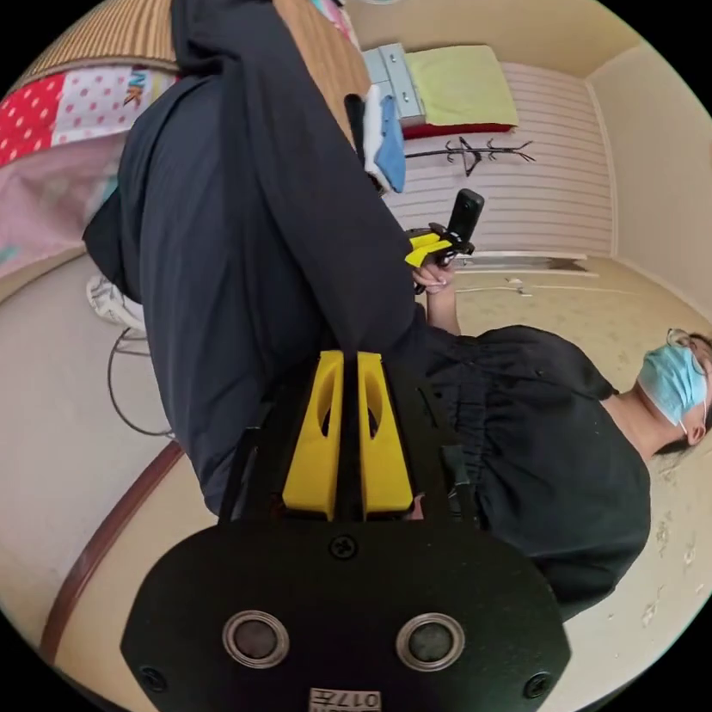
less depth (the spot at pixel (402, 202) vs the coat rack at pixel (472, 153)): the coat rack at pixel (472, 153)
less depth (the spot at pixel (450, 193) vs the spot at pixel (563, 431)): the spot at pixel (563, 431)
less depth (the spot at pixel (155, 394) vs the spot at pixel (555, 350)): the spot at pixel (555, 350)
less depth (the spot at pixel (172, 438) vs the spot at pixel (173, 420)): the spot at pixel (173, 420)
